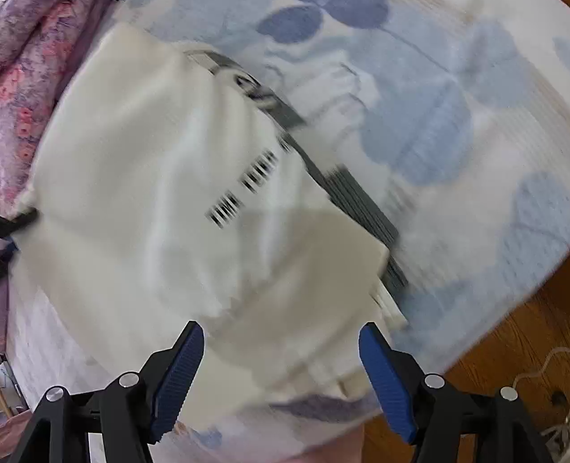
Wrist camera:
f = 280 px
(1) Camera distance of the spot at pixel (307,64) (centimetres)? Tell me briefly.
Solution: I'd say 28.1 centimetres.
(2) Camera distance of the spot at pixel (51,234) (centimetres)? Tell me briefly.
Solution: I'd say 22.3 centimetres.
(3) Camera distance of the spot at pixel (405,167) (centimetres)? Tell me briefly.
Solution: I'd say 25.6 centimetres.
(4) Camera distance of the spot at pixel (416,227) (centimetres)? Tell me briefly.
Solution: I'd say 25.4 centimetres.
(5) Camera distance of the spot at pixel (86,162) (centimetres)? Tell me briefly.
Solution: I'd say 20.8 centimetres.
